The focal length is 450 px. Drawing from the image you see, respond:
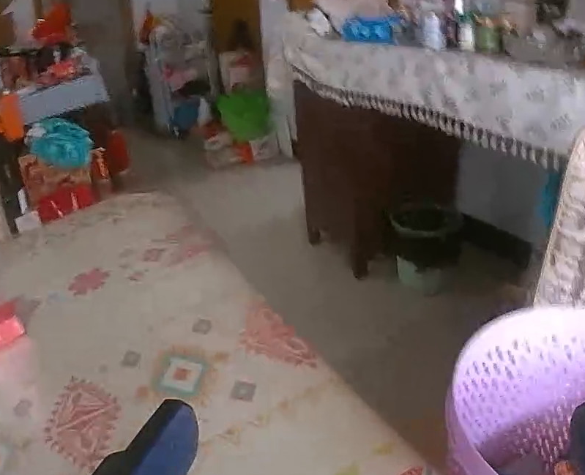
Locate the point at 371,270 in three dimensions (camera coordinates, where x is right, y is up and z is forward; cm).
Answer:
(31.5, -13.1, 177.4)

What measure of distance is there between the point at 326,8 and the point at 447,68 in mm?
797

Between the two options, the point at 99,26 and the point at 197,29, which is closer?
the point at 197,29

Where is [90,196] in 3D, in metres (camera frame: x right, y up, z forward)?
(-1.248, 0.263, 2.555)

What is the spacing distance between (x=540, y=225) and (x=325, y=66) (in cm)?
97.7

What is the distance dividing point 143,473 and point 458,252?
1561mm

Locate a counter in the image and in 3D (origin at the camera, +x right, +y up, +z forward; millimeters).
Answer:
(535, 88), at (481, 320, 789)

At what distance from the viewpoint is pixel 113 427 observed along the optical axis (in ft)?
0.986

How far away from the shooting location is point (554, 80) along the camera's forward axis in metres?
0.745

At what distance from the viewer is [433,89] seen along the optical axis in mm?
1057

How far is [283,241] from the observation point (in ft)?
6.841

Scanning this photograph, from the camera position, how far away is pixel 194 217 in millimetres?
599

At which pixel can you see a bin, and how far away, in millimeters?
(425,245), 1460 millimeters

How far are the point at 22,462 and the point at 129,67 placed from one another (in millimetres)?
4840

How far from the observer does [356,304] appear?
1.598 m

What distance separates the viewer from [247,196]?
8.475 ft

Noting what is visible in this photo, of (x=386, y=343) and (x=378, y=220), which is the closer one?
(x=386, y=343)

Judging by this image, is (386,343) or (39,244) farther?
(386,343)

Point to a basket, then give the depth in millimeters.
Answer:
(542, 373), 347 millimeters

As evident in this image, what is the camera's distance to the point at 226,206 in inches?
98.46
